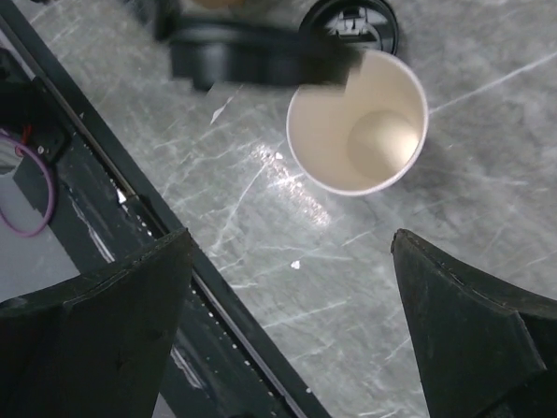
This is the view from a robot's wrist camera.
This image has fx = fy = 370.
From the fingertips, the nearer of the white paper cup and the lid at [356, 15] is the white paper cup.
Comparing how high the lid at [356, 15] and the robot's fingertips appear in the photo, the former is higher.
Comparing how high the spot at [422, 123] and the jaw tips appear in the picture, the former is higher.
